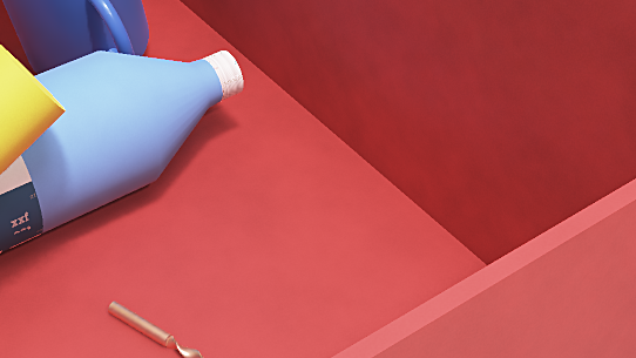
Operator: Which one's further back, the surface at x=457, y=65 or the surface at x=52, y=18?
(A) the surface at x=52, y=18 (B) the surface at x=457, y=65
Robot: A
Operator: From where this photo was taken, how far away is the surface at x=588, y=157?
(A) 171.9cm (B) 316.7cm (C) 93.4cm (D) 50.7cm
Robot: D
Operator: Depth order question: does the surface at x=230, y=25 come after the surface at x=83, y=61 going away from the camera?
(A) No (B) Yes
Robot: B
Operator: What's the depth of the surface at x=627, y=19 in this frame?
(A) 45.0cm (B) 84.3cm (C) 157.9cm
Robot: A
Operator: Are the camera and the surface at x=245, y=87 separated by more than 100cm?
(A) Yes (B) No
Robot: B
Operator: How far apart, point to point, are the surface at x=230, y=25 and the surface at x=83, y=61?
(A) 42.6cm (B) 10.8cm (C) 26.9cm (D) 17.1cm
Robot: D
